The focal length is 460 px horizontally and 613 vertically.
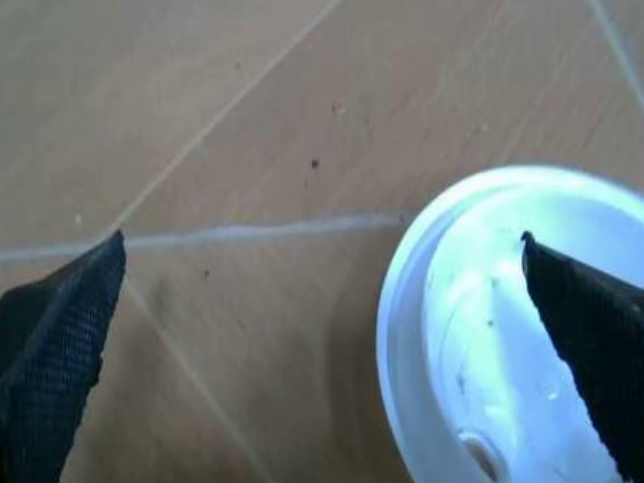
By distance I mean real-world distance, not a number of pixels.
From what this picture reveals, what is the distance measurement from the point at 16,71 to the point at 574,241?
10.66 inches

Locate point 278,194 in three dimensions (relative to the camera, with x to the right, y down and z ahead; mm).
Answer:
(-19, -15, 197)

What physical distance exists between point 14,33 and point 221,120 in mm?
142

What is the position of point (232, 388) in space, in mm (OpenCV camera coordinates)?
(-32, 40, 164)

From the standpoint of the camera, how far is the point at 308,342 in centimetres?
17.1

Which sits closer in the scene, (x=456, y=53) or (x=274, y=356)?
(x=274, y=356)

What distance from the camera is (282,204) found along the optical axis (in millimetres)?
195

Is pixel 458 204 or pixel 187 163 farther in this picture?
pixel 187 163

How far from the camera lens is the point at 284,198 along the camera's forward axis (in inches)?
7.74

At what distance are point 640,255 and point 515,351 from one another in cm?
4.3

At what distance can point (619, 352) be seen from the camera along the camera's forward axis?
94 millimetres

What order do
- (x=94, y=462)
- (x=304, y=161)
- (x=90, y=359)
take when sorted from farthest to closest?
1. (x=304, y=161)
2. (x=94, y=462)
3. (x=90, y=359)

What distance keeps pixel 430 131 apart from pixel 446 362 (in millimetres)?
82

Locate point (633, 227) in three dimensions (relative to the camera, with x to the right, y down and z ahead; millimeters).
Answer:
(97, -3, 155)

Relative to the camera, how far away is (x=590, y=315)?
0.332ft

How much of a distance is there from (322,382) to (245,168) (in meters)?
0.08

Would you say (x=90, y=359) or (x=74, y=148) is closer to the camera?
(x=90, y=359)

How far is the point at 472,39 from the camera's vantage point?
23.2 cm

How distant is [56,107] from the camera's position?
8.79 inches

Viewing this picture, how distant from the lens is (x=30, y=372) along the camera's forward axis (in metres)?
0.07

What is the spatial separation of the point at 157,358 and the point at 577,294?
0.443ft

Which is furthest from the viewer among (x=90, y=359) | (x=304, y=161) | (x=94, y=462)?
(x=304, y=161)

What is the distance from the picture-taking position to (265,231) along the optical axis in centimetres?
19.0
